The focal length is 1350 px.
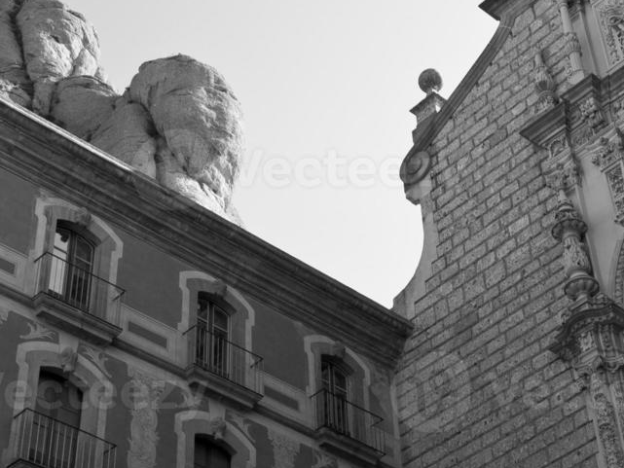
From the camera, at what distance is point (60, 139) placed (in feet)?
59.9

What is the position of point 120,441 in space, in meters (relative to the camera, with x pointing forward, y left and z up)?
(16.82, 2.33, -2.53)

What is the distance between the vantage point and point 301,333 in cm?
2048

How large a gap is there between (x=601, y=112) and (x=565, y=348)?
3.88 meters

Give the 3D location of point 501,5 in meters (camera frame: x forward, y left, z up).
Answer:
(22.87, -3.24, 3.92)

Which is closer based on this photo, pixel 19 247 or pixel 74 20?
pixel 19 247

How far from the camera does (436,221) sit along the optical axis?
72.0 ft

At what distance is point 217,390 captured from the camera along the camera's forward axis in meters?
18.3

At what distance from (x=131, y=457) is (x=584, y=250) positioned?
6.85 metres

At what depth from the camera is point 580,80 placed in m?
20.4

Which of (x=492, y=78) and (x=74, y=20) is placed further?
(x=74, y=20)

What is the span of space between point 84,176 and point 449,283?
601cm

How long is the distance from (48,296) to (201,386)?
2.54m

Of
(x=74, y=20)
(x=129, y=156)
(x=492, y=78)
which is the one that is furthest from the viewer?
(x=74, y=20)

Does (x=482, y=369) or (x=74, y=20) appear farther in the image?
(x=74, y=20)

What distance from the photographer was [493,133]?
21.8 meters

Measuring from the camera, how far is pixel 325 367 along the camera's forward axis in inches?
812

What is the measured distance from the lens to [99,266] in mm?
18373

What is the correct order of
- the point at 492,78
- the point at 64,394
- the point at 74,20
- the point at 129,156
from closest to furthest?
the point at 64,394 < the point at 492,78 < the point at 129,156 < the point at 74,20

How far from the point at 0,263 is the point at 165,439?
9.91 ft

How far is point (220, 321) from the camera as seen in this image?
64.5 ft

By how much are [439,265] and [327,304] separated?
1.97 metres

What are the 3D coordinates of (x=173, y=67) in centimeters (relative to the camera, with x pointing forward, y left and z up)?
(2861, 289, 350)
